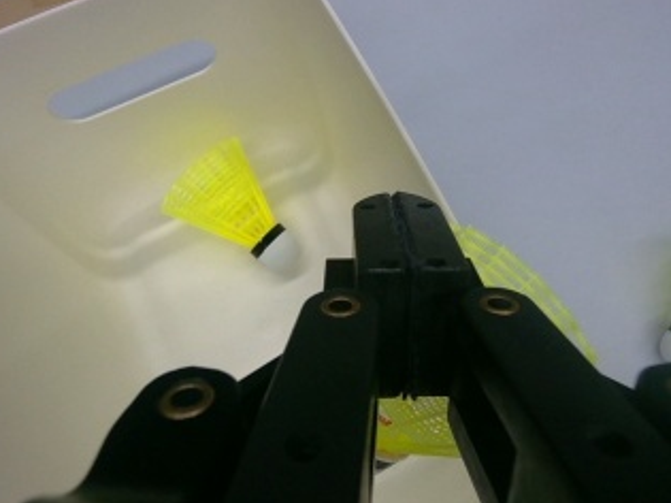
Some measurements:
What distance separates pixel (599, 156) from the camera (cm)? 32.2
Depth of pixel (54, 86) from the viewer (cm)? 21.6
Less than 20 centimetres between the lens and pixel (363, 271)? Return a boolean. true
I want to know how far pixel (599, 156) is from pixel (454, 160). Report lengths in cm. 10.6
